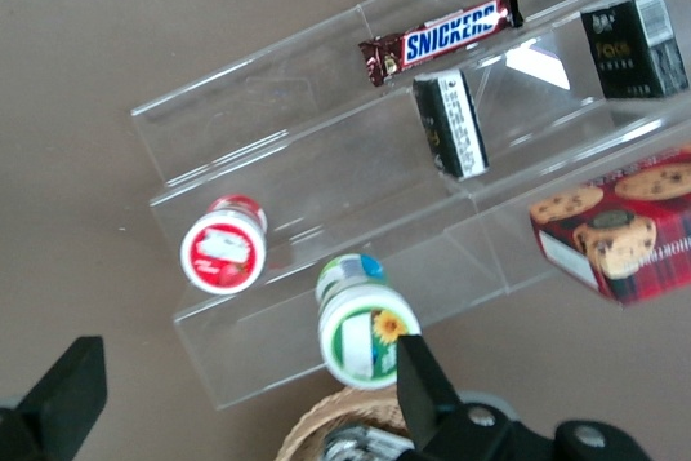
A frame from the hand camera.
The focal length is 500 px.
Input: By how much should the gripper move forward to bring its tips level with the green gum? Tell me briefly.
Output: Looks like 110 mm.
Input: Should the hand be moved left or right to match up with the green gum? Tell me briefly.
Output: Going by the photo, right.
